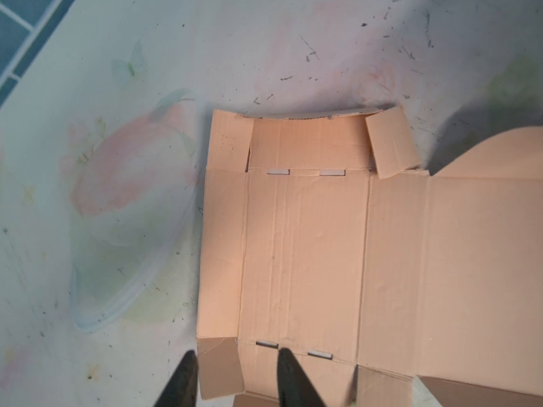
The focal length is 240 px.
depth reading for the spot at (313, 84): 222 millimetres
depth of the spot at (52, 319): 242 millimetres
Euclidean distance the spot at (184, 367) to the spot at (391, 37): 257 millimetres
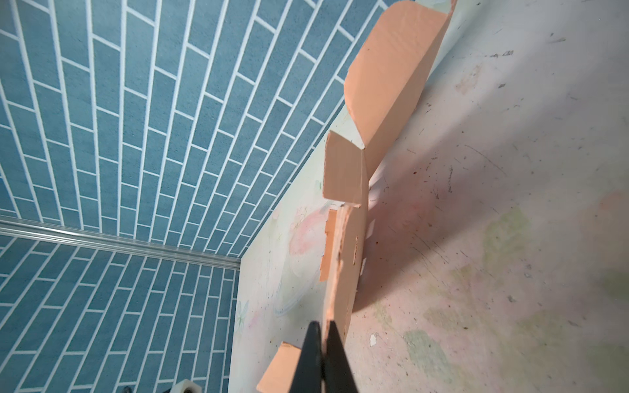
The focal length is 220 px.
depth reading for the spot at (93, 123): 448 millimetres
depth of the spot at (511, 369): 155 millimetres
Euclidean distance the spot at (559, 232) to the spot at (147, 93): 602 millimetres
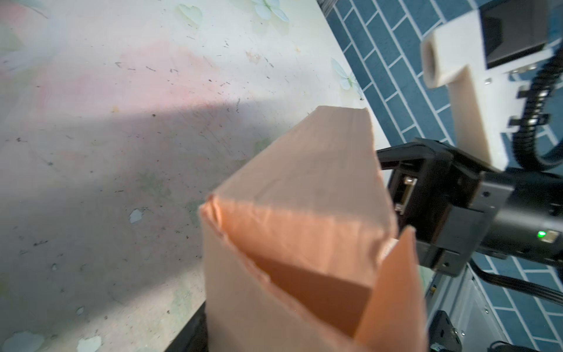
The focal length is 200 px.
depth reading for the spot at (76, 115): 185 millimetres
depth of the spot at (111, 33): 227 millimetres
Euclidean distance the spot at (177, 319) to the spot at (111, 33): 298 millimetres
